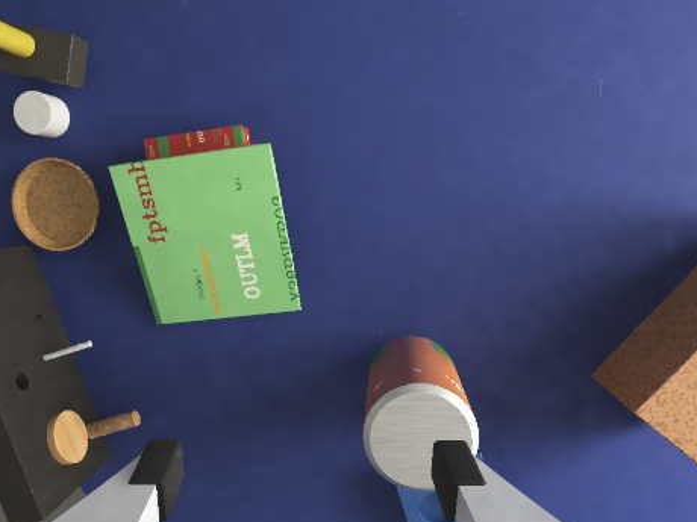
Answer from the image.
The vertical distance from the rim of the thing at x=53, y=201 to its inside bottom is 1.0 centimeters.
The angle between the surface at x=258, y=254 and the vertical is 73°.
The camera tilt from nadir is 7°.
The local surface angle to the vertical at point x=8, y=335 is 0°.
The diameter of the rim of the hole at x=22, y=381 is 1.3 centimeters.
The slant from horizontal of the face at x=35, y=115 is 0°.
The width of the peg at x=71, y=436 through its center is 4.0 centimeters.
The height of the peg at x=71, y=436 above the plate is 0.6 centimeters.
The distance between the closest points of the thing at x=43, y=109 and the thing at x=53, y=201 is 1.7 centimeters.
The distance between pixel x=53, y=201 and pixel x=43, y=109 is 7.2 centimeters.
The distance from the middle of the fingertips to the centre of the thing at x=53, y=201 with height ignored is 24.9 centimeters.
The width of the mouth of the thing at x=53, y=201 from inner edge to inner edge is 6.9 centimeters.
